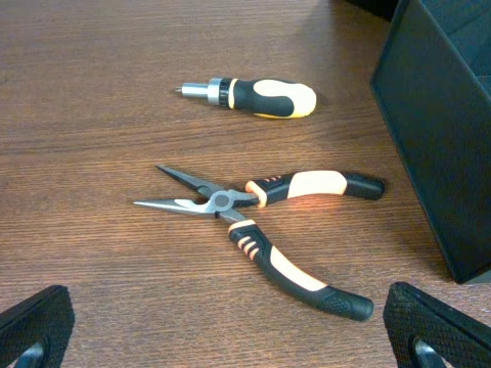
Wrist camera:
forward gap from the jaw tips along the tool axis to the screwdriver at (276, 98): 18 cm
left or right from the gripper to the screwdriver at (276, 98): right
